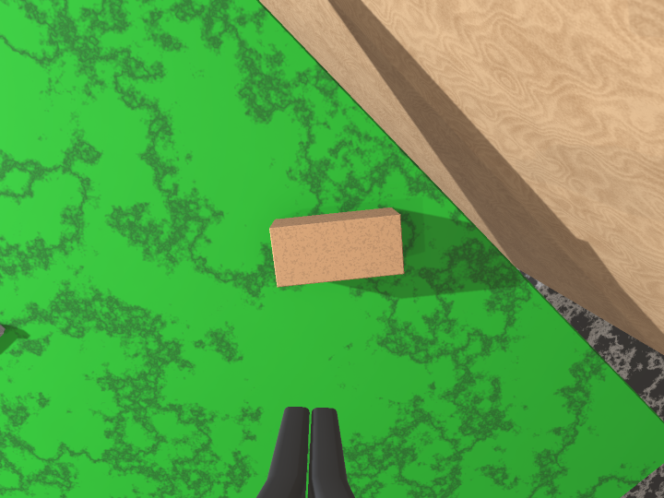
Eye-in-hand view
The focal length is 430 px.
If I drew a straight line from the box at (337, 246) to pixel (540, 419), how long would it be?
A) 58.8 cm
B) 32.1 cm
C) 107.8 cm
B
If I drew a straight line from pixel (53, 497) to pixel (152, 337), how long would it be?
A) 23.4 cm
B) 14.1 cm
A
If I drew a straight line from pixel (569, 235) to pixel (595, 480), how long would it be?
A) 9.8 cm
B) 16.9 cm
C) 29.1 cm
C
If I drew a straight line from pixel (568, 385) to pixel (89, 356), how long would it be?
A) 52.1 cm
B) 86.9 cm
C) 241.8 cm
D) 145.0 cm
A
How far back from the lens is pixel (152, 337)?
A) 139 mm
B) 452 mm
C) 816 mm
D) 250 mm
B
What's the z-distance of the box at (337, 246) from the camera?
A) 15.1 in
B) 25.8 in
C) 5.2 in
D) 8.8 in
A
